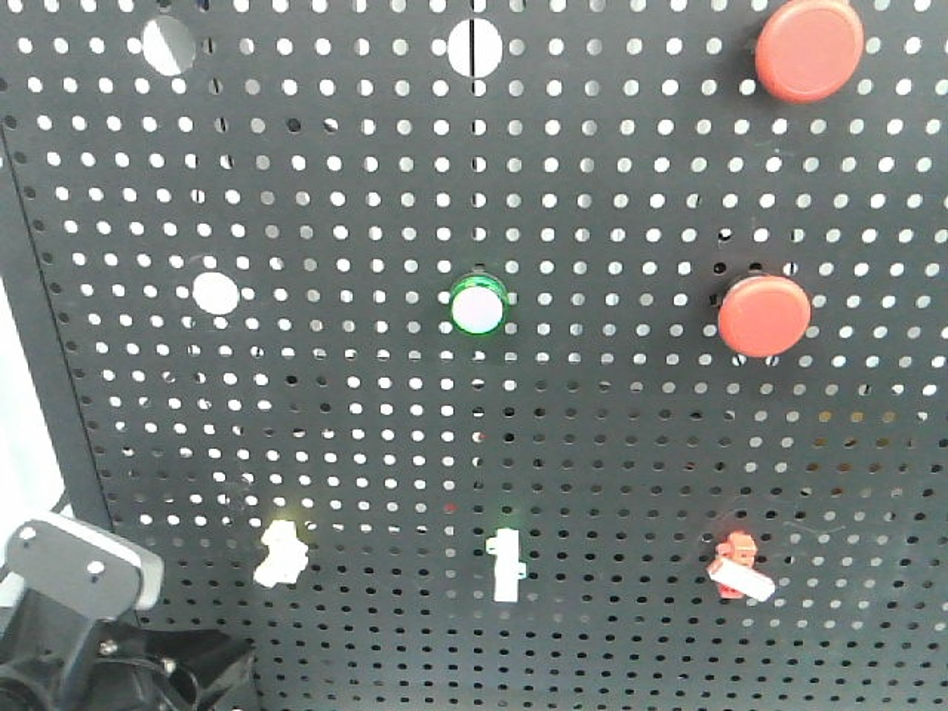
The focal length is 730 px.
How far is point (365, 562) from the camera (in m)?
0.422
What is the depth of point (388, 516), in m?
0.407
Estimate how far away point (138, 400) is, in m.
0.385
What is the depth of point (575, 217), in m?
0.326
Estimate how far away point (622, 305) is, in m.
0.343
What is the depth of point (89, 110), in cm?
31.7
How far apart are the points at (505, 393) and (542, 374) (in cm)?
2.2
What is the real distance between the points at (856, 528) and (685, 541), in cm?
9.3
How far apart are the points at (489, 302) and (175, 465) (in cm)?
20.5
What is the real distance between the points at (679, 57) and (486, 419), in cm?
19.0
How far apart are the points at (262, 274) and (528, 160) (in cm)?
13.5
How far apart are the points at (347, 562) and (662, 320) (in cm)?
22.7
